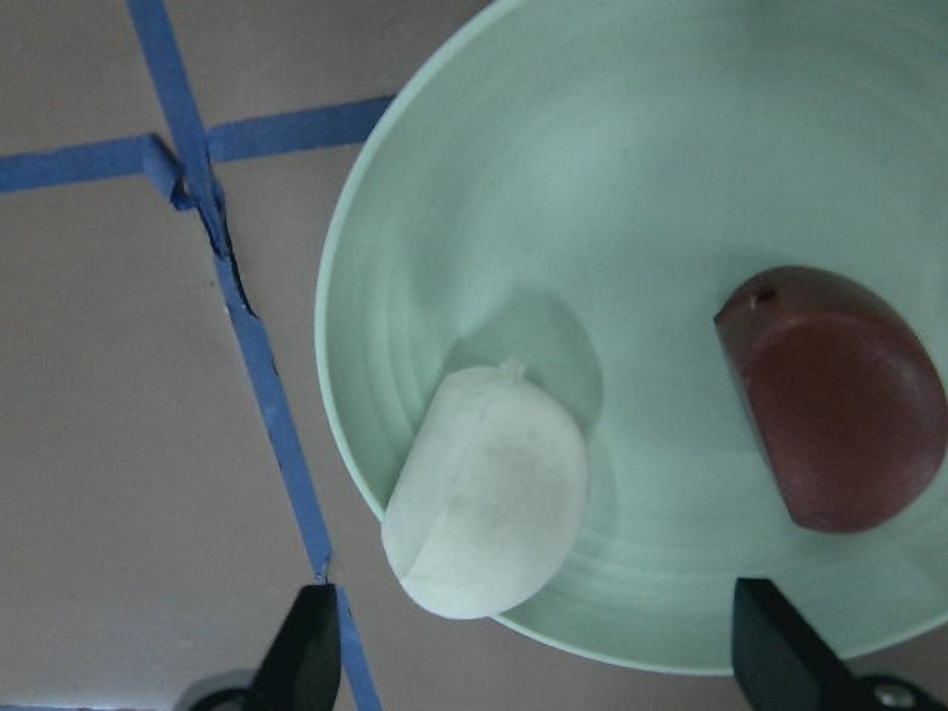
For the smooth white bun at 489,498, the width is 5.1cm.
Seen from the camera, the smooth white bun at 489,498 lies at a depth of 16.6cm.
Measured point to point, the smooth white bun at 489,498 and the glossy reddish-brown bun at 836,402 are 8.0cm apart.
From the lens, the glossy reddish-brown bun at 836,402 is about 14.7cm away.
